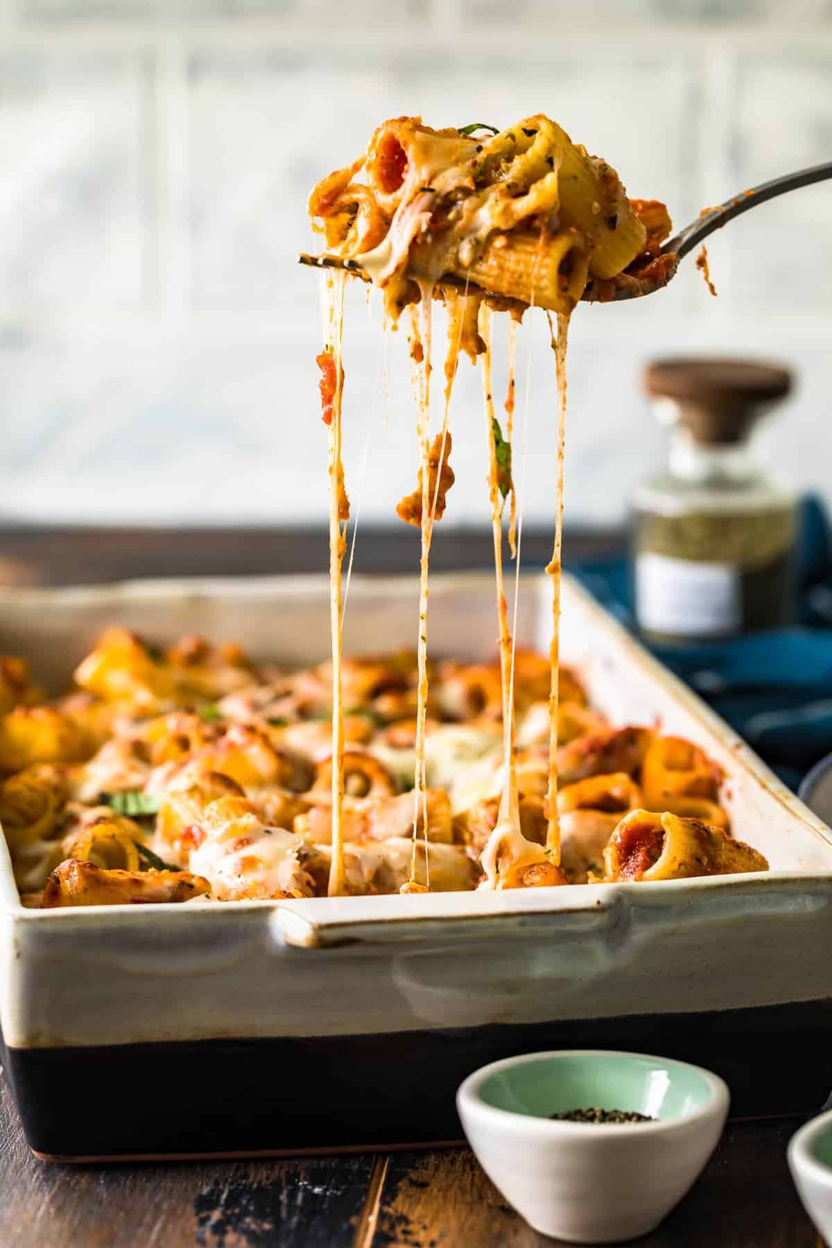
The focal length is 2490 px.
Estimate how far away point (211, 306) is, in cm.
136.4
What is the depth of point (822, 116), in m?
1.328
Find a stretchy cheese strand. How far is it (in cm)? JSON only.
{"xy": [337, 608], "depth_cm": 62.4}
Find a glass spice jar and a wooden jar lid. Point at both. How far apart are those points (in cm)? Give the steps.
Glass spice jar: at (713, 508), depth ≈ 98.6 cm
Wooden jar lid: at (717, 392), depth ≈ 98.4 cm
Gap across the image ≈ 4.6 cm
Depth gap = 98.6 - 98.4 = 0.2 cm
Straight-line distance = √(gap across the image² + depth gap²) = √(4.6² + 0.2²) = 4.6 cm
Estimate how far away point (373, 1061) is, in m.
0.562
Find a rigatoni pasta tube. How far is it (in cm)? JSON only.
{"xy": [674, 848], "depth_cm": 60.1}
